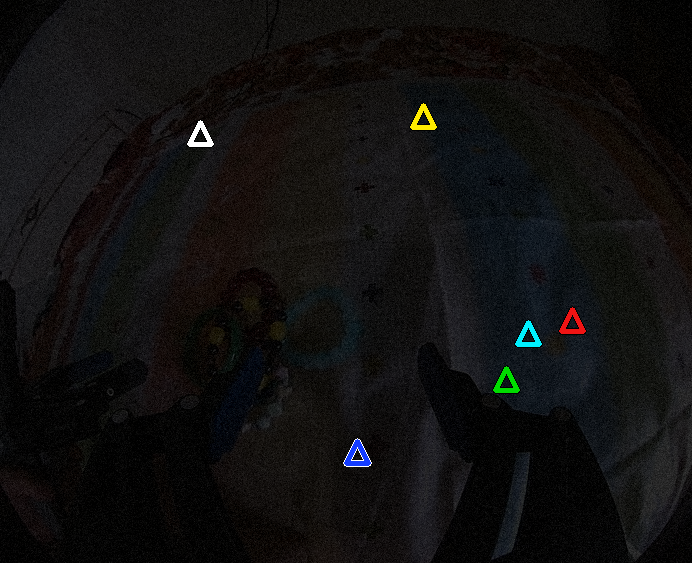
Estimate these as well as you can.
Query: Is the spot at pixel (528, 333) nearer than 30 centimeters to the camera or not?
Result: Yes
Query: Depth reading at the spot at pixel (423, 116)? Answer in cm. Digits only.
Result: 32.4
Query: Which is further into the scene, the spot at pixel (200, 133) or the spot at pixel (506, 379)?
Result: spot at pixel (200, 133)
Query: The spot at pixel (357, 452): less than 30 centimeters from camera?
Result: Yes
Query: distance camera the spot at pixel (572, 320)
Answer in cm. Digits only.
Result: 14.9
